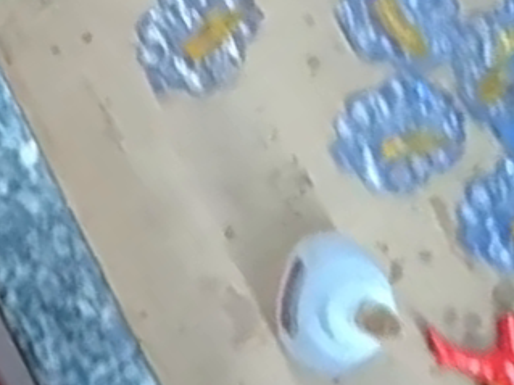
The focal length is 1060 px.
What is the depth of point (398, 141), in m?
0.303
